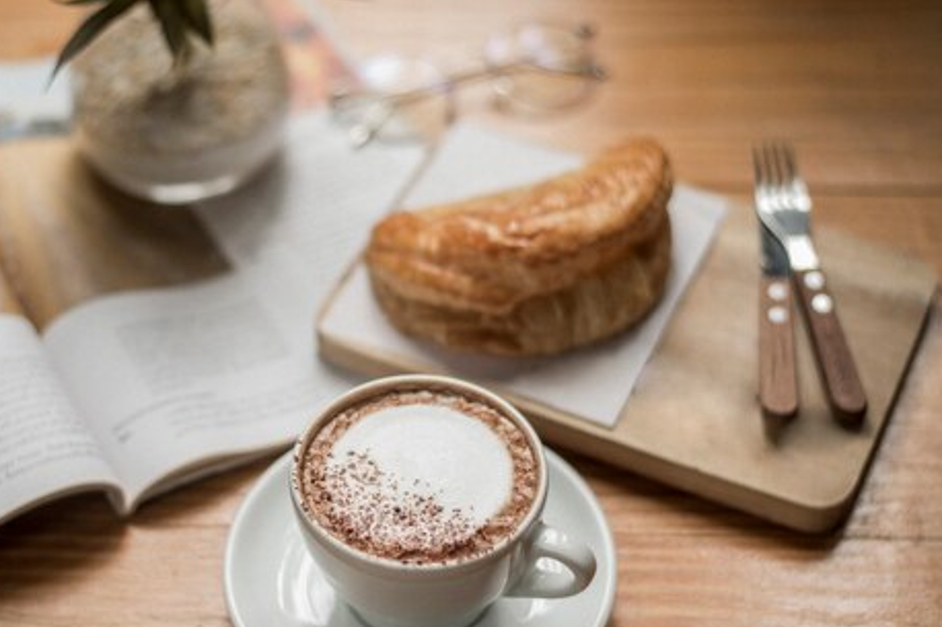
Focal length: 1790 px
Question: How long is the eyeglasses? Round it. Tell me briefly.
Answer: A ruler laid along the eyeglasses would read about 14 cm.

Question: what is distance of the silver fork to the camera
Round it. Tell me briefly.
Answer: The silver fork sits 80 cm from the camera.

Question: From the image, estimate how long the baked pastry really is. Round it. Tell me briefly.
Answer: Based on the photo, the length of the baked pastry is estimated at 13 cm.

